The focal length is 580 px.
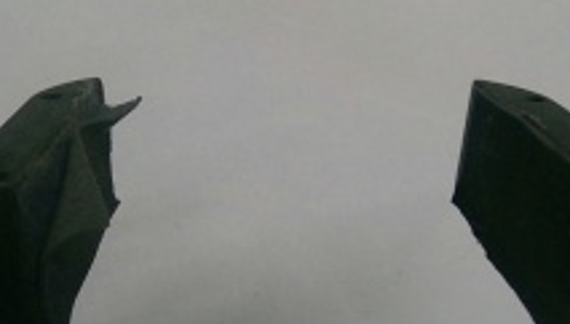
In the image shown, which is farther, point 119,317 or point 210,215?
point 210,215

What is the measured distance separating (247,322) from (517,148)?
0.075 m

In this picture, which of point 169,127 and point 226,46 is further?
point 226,46

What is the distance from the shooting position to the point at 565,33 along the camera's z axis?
0.240m

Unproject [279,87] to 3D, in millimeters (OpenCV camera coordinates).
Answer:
(-2, -25, 195)

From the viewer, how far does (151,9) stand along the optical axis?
214 mm

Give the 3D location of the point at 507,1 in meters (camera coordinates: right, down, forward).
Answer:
(0.094, -0.068, 0.251)

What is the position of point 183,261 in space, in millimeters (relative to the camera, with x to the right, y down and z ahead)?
(-26, 25, 146)

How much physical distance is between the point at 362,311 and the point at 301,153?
5.3 centimetres

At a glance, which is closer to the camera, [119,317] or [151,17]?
[119,317]

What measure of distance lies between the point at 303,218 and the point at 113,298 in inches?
2.14

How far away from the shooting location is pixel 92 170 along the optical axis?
9.3 cm

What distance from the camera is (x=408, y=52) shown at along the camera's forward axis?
218mm

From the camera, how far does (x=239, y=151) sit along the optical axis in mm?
174

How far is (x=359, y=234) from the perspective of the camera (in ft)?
0.524

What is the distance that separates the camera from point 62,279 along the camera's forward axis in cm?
8.7

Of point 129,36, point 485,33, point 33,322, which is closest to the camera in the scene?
point 33,322

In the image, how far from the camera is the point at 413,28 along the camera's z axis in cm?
22.9

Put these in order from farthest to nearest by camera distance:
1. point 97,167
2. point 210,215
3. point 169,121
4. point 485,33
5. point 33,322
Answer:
point 485,33 → point 169,121 → point 210,215 → point 97,167 → point 33,322

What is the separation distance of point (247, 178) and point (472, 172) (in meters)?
0.074

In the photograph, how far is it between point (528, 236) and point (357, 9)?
15.7 centimetres

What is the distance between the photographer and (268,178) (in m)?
0.168
